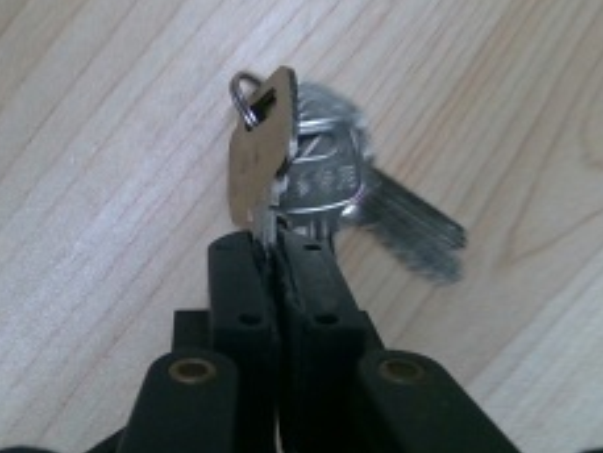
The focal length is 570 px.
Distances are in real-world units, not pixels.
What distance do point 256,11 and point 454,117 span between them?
0.050 meters

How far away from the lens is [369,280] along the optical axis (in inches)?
5.20

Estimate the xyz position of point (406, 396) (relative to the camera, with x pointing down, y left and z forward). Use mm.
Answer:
(20, -12, 71)

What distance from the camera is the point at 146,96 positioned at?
0.126 metres

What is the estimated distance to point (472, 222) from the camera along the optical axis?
0.136m

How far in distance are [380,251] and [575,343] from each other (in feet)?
0.158

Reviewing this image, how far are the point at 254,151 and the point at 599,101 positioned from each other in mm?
86

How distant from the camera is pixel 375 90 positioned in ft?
0.439

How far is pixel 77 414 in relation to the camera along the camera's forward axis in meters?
0.121

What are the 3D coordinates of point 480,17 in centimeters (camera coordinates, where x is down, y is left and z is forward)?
(-4.7, -3.9, 13.8)

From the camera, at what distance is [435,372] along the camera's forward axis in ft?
0.251

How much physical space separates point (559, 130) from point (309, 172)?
0.214 ft

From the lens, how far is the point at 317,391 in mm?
80

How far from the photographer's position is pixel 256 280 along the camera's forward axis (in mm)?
91

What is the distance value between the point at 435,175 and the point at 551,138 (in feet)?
0.089

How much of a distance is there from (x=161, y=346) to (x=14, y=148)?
2.20 inches

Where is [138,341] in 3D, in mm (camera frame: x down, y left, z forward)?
(26, 37, 124)

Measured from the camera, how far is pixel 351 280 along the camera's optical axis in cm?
13.1
